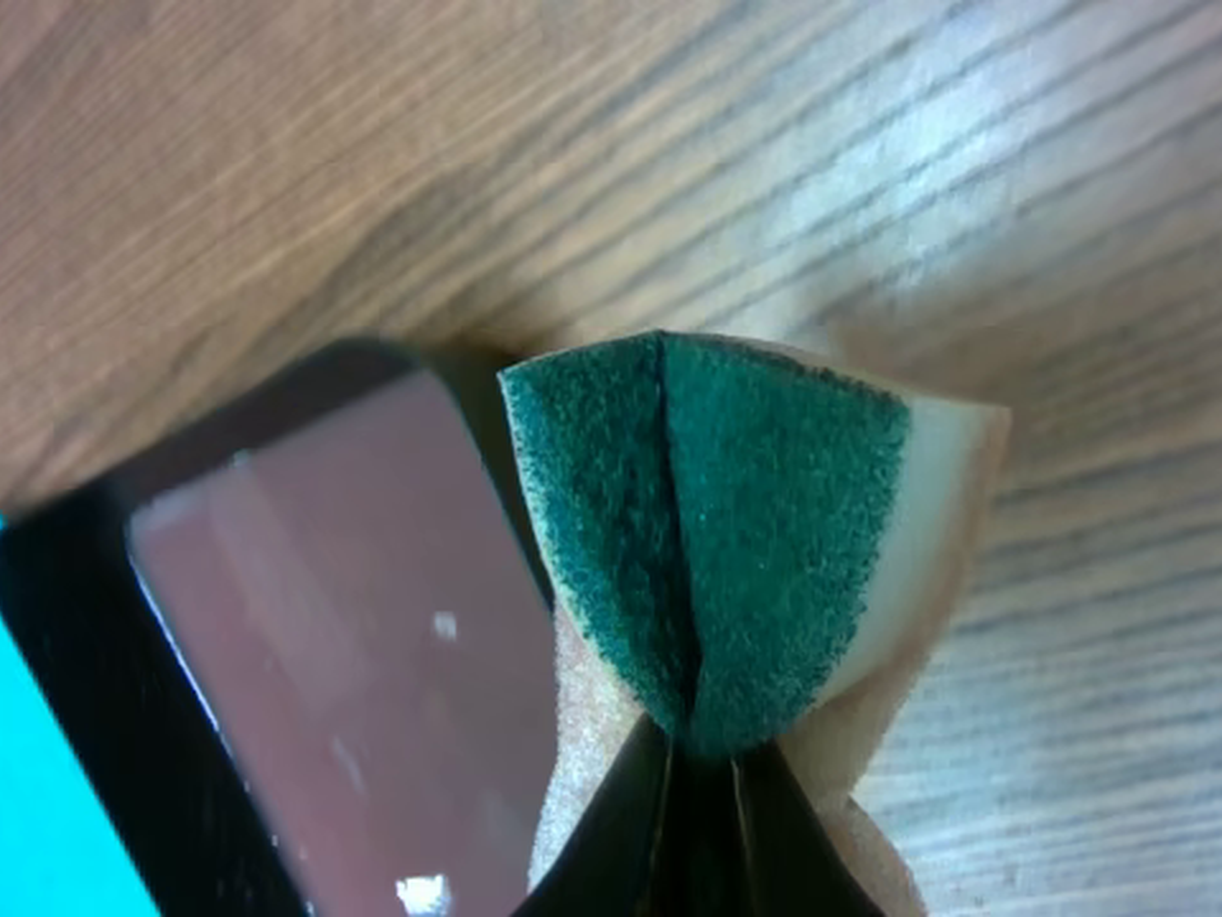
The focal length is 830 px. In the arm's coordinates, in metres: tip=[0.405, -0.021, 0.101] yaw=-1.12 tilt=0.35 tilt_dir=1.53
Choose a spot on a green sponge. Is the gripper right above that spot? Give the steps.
Green sponge: at (714, 469)
Where the gripper would land: (842, 490)
Offset right in the image ≈ 0.002 m
Offset up in the image ≈ 0.034 m
Image right, in the arm's axes = (cos(yaw), sin(yaw)) = (cos(-1.12), sin(-1.12)) = (0.436, -0.900)
Image up, in the arm's axes = (-sin(yaw), cos(yaw)) = (0.900, 0.436)
Move = offset right × image right + offset up × image up = 0.002 × (0.436, -0.900) + 0.034 × (0.900, 0.436) = (0.031, 0.013) m
Goal = tip + move = (0.405, -0.021) + (0.031, 0.013) = (0.436, -0.008) m
Length of the move = √(0.031² + 0.013²) = 0.034 m
Lined up (within 0.02 m)? 0.034 ≥ 0.02, so no
